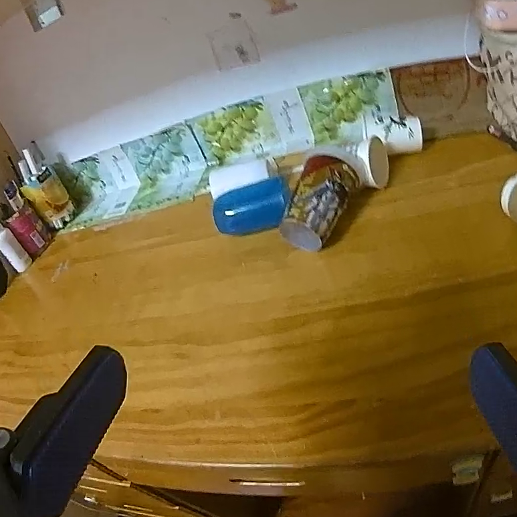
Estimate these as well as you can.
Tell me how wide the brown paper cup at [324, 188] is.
2.6 inches
